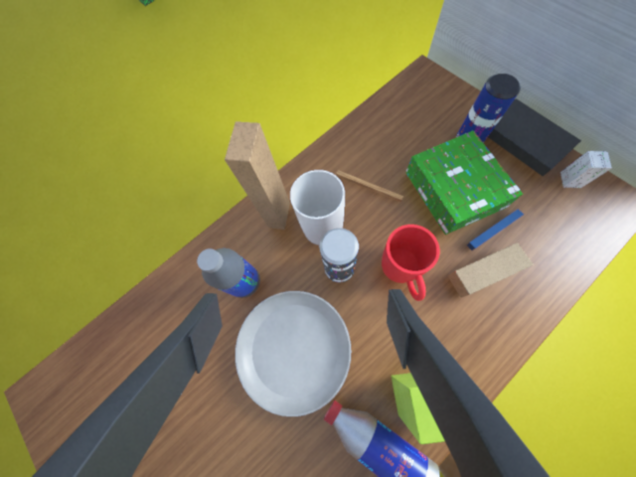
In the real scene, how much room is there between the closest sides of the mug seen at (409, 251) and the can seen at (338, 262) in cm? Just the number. 4
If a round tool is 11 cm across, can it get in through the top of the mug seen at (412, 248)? Nope.
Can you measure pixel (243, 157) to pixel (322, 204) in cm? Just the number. 22
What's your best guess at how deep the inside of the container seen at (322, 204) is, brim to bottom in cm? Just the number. 13
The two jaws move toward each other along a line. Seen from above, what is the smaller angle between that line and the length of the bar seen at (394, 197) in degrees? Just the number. 29
